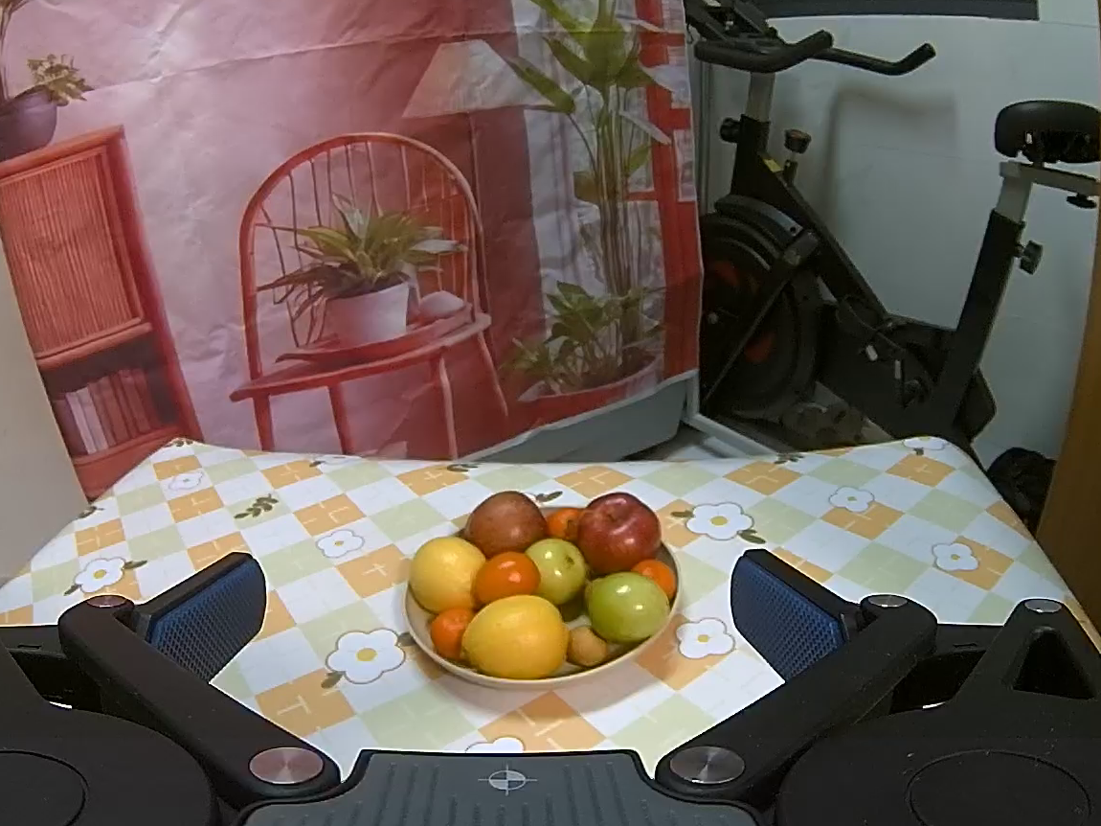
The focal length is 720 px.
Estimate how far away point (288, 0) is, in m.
0.907
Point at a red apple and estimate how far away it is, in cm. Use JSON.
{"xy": [618, 529], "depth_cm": 48.7}
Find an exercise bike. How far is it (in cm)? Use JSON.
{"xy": [795, 317], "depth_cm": 137.5}
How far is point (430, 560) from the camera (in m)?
0.486
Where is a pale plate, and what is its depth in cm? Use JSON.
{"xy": [416, 611], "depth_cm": 48.5}
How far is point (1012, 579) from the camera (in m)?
0.424
